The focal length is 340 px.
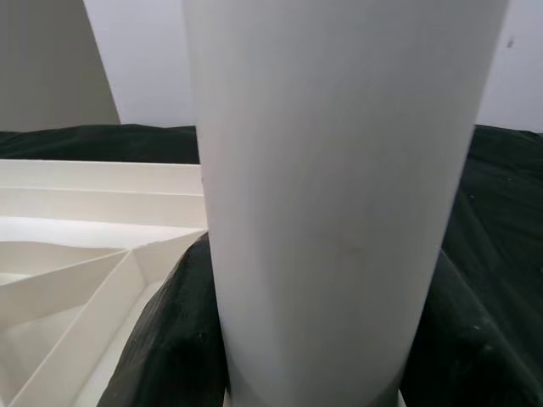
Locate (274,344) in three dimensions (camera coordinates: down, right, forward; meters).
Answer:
(0.024, 0.000, 0.055)

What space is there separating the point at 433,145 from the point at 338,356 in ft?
0.119

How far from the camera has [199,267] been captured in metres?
0.068

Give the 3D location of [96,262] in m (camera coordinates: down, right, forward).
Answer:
(0.040, -0.111, 0.215)

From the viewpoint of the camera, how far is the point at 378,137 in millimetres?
48

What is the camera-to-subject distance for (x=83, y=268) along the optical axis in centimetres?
21.4

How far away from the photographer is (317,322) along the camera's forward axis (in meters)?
0.053

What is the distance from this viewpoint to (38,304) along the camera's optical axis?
0.219m

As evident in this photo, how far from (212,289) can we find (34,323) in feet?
0.740

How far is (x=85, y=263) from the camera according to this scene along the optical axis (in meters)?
0.213

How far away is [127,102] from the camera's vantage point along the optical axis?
55.3 centimetres

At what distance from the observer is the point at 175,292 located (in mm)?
63

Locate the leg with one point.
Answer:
[339,195]

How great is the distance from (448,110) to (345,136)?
1.6cm

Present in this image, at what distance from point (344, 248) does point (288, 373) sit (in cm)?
2.4
